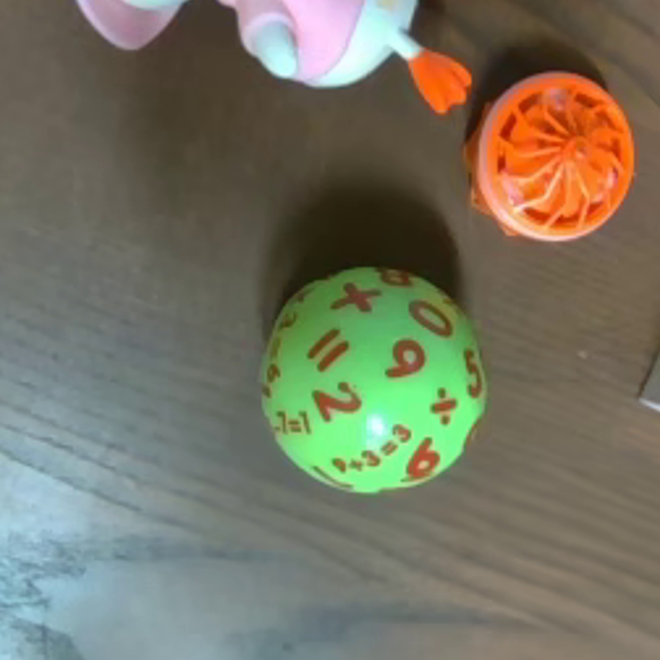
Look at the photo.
Of the orange disc seen at [548, 150] and the green number ball seen at [373, 386], the one nearer the lens is the green number ball.
The true width of the orange disc seen at [548, 150] is 5.2 cm.
The true width of the green number ball seen at [373, 386] is 6.1 cm.
